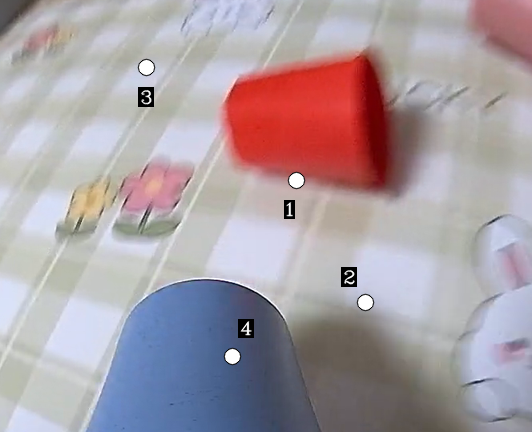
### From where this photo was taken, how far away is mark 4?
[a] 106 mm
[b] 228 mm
[a] 106 mm

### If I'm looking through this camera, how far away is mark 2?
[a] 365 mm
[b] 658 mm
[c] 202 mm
[c] 202 mm

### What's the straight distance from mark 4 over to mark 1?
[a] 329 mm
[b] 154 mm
[b] 154 mm

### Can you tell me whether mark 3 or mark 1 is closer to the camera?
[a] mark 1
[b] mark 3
[a] mark 1

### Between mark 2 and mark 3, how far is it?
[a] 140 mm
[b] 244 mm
[b] 244 mm

